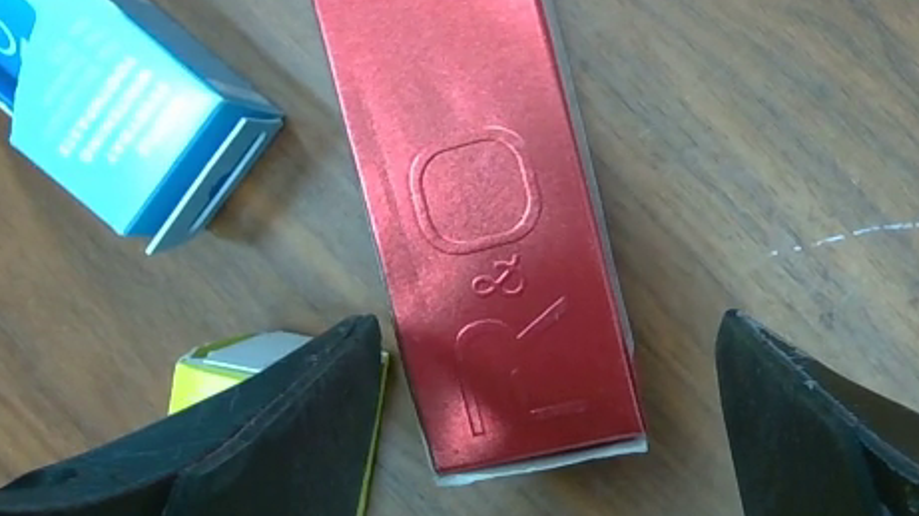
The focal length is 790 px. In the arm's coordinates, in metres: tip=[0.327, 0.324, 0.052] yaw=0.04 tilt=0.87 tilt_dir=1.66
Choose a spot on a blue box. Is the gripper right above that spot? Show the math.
Blue box: at (124, 106)
Where the gripper would land: (546, 331)
Gap right in the picture ~ -0.087 m
Gap up in the picture ~ 0.046 m
Picture right, in the arm's axes = (cos(yaw), sin(yaw)) = (cos(0.04), sin(0.04)) = (0.999, 0.040)
Picture up, in the arm's axes = (-sin(yaw), cos(yaw)) = (-0.040, 0.999)
Move = gap right * picture right + gap up * picture up = -0.087 * (0.999, 0.040) + 0.046 * (-0.040, 0.999) = (-0.089, 0.042) m
Goal = tip + move = (0.327, 0.324) + (-0.089, 0.042) = (0.238, 0.366) m
Length of the move = sqrt((-0.089)**2 + 0.042**2) = 0.098 m
Lined up (within 0.02 m)? 0.098 >= 0.02, so no
